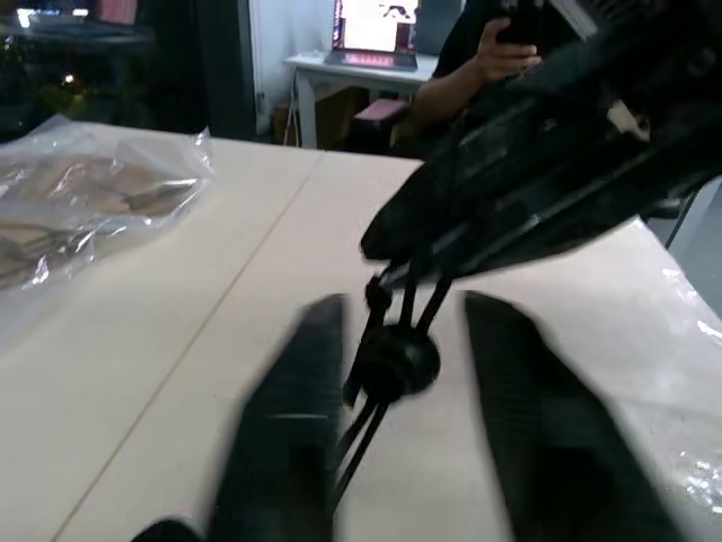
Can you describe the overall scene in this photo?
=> A gripper's two dark fingers point at a black ball-shaped piece on black cords, hanging from a larger black object above a pale table. A clear bag with brownish contents lies on the left side of the table. In the background, a person holds up a dark device near a desk with an open laptop.
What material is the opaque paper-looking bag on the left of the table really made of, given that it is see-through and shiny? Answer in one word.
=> Plastic
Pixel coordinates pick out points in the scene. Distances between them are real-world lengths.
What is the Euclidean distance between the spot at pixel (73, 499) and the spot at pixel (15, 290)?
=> Approximately 7.4in.
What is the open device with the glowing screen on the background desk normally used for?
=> It is a laptop, used for computing tasks such as working, browsing or watching videos.
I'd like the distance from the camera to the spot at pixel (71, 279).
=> Somewhere near 13.2in.
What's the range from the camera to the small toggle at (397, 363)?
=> Maybe 4.1in.
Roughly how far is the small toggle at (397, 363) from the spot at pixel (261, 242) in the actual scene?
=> My estimate is 12.5in.
